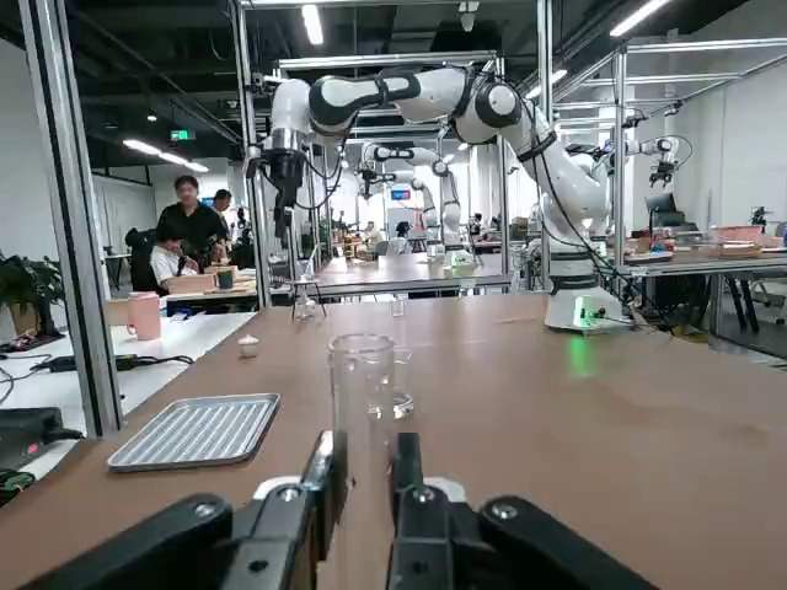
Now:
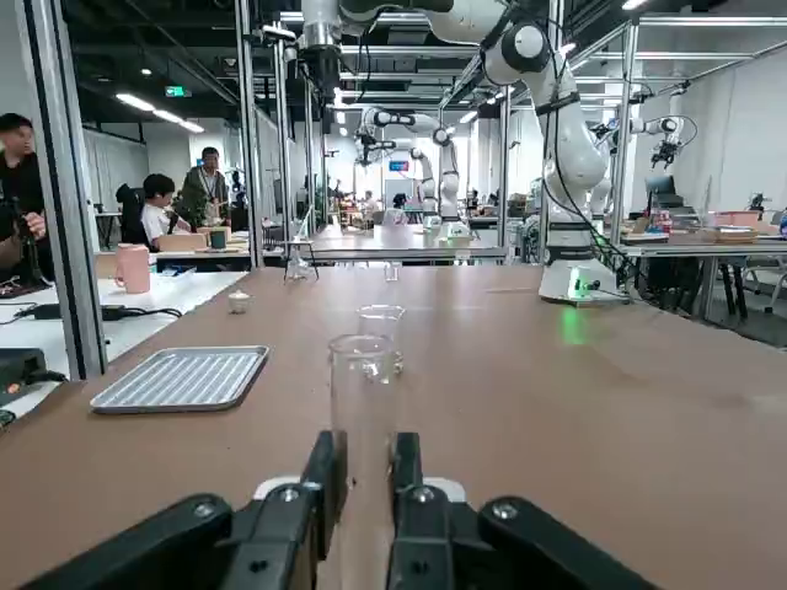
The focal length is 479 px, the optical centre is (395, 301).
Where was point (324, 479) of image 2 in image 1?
on the gripper
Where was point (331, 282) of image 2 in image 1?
[338, 319]
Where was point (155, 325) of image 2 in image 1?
[168, 373]
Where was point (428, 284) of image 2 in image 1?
[435, 318]
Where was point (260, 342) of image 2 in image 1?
[270, 389]
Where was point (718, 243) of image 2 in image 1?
[722, 259]
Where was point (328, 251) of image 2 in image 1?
[335, 286]
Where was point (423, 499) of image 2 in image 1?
on the gripper
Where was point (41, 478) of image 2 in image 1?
[62, 545]
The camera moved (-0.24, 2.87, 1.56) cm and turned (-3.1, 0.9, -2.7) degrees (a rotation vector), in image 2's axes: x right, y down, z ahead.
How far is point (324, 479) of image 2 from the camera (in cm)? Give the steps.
In image 1: it moves with the camera, so can't triangulate
Depth ≈ 12.1 cm
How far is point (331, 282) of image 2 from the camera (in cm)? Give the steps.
In image 1: (338, 319)
Lens distortion: small
Without the rotation = (338, 319) rotated by (3.1, -0.9, 2.7) degrees = (330, 290)
Disparity in y = 290 - 282 = 8 px, too small to triangulate
Depth ≈ 157.1 cm
